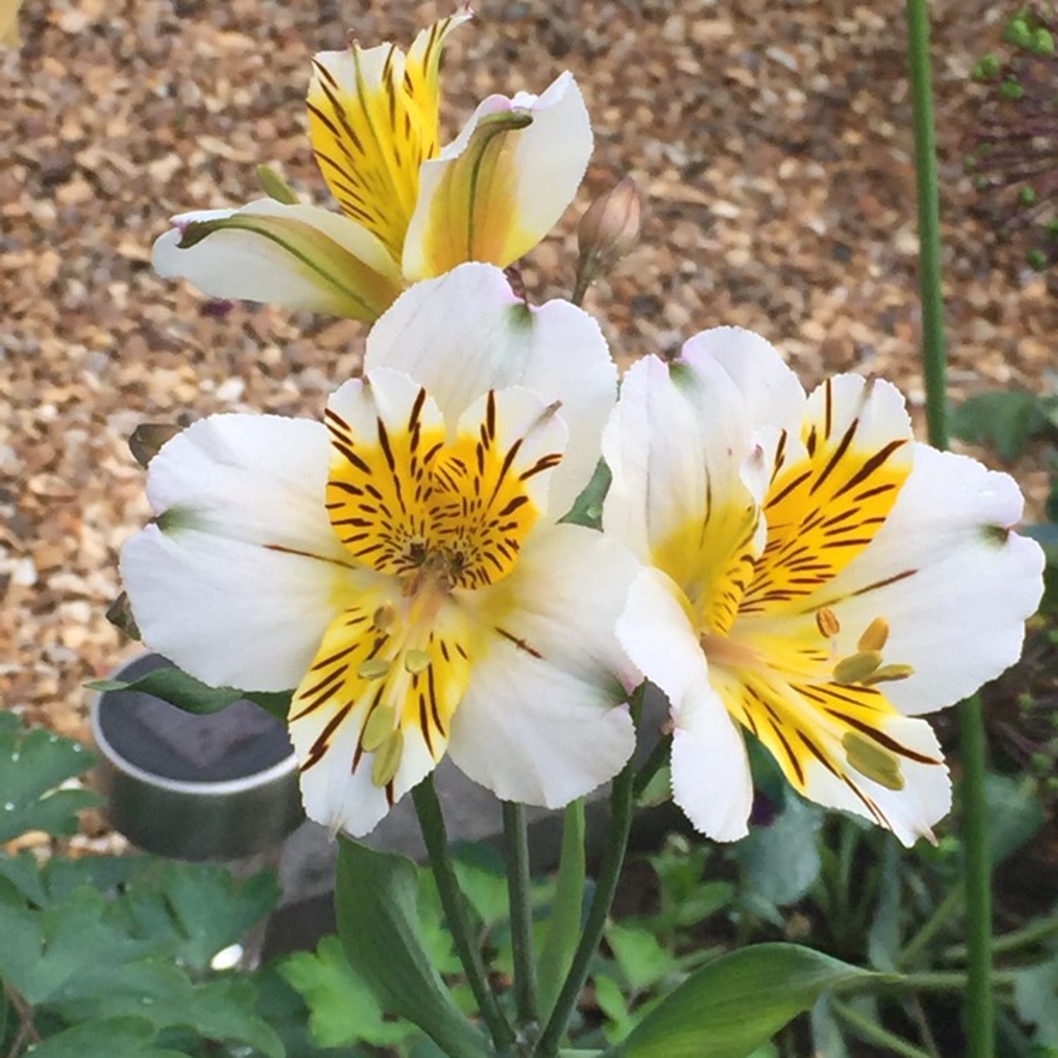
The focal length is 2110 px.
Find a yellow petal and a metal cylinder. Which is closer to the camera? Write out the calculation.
Yellow petal: pixel (377, 126), depth ≈ 30.2 cm
Metal cylinder: pixel (192, 775), depth ≈ 51.1 cm
Compare the depths: 30.2 < 51.1
Answer: yellow petal
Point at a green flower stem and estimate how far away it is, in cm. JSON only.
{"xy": [521, 911], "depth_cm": 32.8}
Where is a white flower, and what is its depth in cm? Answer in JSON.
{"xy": [409, 557], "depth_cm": 28.5}
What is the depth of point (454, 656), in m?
0.276
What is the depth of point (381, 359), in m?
0.271
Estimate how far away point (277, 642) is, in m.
0.271
